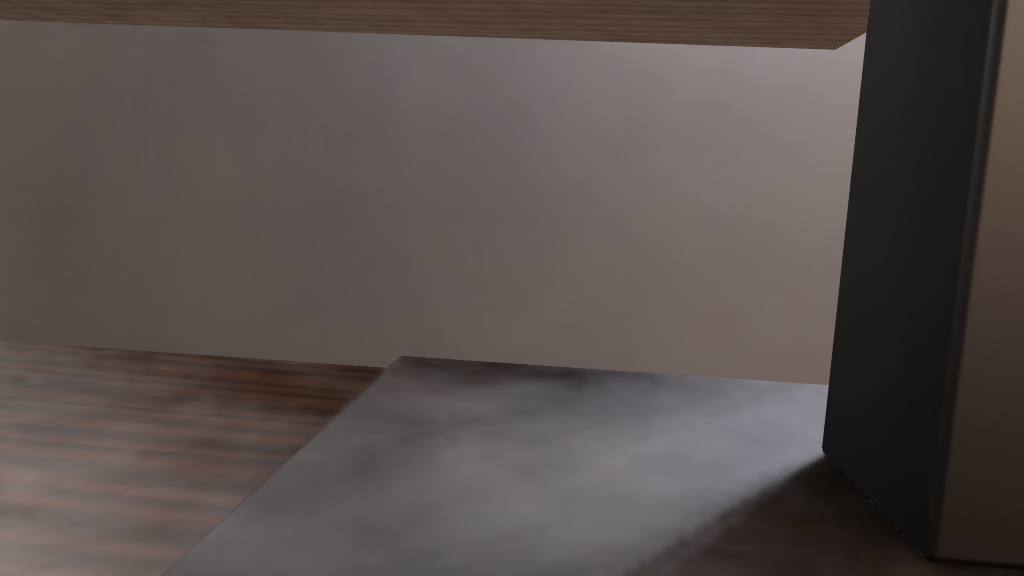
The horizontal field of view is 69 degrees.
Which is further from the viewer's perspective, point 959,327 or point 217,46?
point 217,46

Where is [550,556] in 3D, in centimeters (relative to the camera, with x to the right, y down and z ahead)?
(0.7, 4.7, 13.2)

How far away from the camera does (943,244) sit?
13.6 cm

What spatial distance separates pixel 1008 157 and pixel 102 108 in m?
1.28

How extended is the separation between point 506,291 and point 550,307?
0.07m

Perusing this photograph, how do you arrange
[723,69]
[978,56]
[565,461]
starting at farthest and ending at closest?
1. [723,69]
2. [565,461]
3. [978,56]

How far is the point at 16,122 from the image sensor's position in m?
1.17

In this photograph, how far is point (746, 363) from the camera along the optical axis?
1.12 meters

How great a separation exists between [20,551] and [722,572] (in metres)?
0.16

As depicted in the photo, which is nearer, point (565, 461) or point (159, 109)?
point (565, 461)

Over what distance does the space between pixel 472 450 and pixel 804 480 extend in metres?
0.08

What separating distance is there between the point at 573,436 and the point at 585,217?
0.93m

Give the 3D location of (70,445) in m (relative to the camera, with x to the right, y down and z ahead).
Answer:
(-0.142, 0.051, 0.242)

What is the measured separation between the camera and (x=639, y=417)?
218mm

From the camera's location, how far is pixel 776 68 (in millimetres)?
1067

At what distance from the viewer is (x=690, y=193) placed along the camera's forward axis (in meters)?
1.10

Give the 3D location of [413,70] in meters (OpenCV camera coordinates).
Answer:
(-0.145, -0.321, 1.110)

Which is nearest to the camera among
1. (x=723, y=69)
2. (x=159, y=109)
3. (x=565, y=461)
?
(x=565, y=461)

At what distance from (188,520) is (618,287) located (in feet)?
3.16

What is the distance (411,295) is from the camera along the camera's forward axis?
1151mm

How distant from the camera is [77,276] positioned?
119.3 centimetres

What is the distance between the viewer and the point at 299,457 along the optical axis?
173 mm
